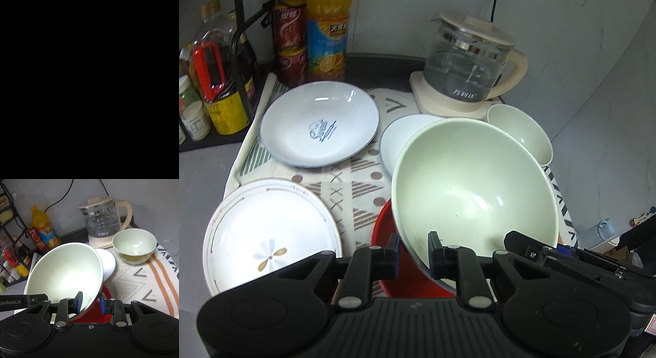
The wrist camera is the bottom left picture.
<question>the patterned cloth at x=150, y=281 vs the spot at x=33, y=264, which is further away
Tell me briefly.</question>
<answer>It's the spot at x=33, y=264.</answer>
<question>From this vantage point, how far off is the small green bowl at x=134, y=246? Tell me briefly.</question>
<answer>Looks like 35.7 centimetres.</answer>
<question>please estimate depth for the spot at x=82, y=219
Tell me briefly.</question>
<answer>Roughly 49.9 centimetres from the viewpoint.</answer>
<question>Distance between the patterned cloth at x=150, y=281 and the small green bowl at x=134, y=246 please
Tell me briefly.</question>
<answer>~15.2 centimetres</answer>
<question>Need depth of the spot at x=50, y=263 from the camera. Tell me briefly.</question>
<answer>That's 19.7 centimetres.</answer>
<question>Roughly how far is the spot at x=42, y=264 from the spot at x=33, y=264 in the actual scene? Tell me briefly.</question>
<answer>About 32.2 centimetres, straight-line.</answer>
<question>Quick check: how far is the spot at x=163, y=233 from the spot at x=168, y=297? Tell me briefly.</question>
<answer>Around 60.1 centimetres.</answer>
